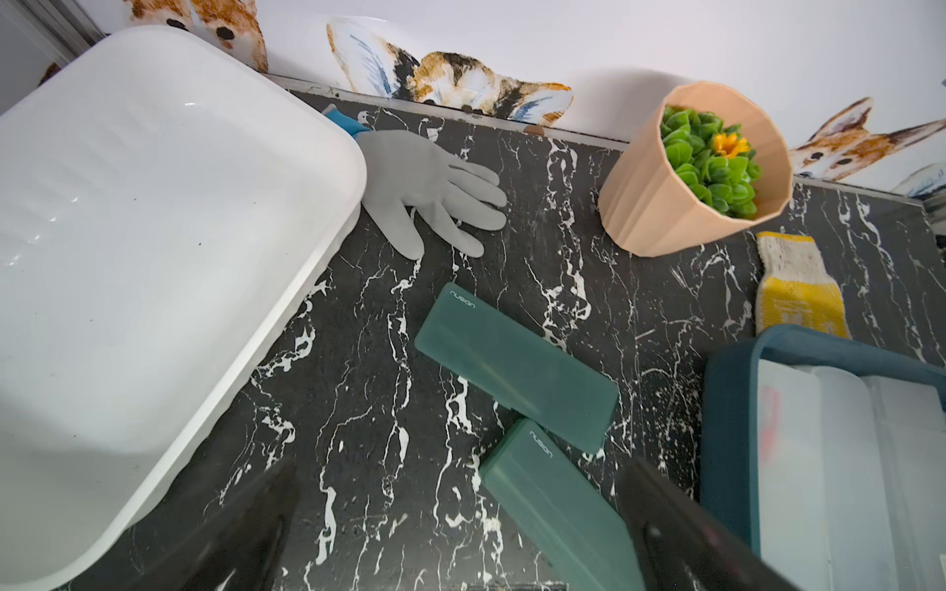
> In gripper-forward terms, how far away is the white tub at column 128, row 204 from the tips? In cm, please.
24.2 cm
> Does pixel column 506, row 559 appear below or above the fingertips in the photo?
below
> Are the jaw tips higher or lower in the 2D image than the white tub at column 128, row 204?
lower
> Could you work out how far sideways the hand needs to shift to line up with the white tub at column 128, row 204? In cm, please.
30.8 cm left
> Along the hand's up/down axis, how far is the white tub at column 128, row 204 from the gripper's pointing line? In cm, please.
1.5 cm up
